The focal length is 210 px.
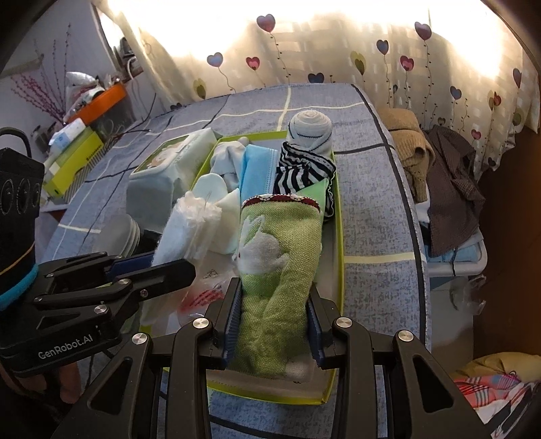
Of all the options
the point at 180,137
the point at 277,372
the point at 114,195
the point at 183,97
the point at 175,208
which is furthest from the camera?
the point at 183,97

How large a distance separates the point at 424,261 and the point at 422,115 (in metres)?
0.656

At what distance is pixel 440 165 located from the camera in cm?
44.3

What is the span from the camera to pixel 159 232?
19.2 centimetres

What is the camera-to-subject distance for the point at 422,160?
12.90 inches

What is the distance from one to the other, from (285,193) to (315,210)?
0.072 m

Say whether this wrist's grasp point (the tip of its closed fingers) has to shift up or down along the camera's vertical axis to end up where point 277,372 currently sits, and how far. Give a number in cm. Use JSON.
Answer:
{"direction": "down", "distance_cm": 3.1}

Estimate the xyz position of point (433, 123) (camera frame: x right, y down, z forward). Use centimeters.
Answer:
(57.9, -37.6, 49.1)

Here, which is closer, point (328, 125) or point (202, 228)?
point (202, 228)

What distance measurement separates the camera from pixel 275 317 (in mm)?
91

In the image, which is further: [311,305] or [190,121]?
[190,121]

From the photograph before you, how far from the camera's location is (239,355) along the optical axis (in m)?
0.091

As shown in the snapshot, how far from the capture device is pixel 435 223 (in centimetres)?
42.6

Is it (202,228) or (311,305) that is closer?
(311,305)

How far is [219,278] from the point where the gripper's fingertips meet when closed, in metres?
0.042

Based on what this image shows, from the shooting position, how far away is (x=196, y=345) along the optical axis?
65mm

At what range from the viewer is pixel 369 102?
12.38 inches

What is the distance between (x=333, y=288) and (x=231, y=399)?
12.2cm

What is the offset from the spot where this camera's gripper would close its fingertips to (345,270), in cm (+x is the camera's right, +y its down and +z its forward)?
(6.3, -0.2, 3.7)

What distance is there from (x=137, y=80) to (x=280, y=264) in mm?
916

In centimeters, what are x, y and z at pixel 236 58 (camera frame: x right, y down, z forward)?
(-9.4, -48.5, 43.6)

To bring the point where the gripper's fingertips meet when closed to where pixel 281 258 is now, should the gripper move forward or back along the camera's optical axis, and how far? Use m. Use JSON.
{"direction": "back", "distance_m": 0.022}

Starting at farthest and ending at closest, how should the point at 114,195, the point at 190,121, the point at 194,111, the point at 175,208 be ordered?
the point at 194,111 → the point at 190,121 → the point at 114,195 → the point at 175,208

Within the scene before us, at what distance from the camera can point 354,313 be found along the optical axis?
0.474 feet

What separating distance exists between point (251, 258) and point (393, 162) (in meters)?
0.210

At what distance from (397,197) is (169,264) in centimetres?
21.1

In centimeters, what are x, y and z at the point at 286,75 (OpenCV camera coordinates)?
(5.1, -47.0, 50.5)
